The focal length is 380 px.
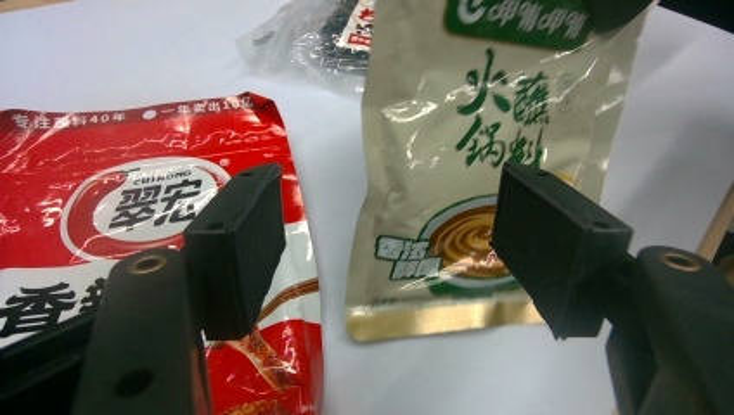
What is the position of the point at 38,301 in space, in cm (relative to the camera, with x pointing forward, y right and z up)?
(16.1, -14.2, -4.1)

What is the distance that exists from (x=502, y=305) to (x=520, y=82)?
0.104 meters

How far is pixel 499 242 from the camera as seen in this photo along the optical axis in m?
0.106

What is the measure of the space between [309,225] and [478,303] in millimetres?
99

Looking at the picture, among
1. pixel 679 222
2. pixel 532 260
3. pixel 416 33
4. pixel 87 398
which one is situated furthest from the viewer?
pixel 679 222

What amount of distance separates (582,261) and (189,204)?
188 millimetres

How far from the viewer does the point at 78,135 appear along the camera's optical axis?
0.217 meters

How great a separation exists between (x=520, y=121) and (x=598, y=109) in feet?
0.141

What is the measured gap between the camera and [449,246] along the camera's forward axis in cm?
17.3

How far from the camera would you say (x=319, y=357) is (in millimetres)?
163

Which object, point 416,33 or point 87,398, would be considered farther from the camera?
point 416,33

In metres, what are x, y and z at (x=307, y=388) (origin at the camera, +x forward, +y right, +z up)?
(0.146, -0.023, -0.070)

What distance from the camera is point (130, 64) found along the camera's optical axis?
29.2 cm

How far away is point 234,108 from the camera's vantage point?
0.241 meters

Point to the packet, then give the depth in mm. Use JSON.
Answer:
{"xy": [483, 163], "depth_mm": 164}

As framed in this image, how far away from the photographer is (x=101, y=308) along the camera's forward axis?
63 mm

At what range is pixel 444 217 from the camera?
6.54 inches

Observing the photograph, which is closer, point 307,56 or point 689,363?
point 689,363
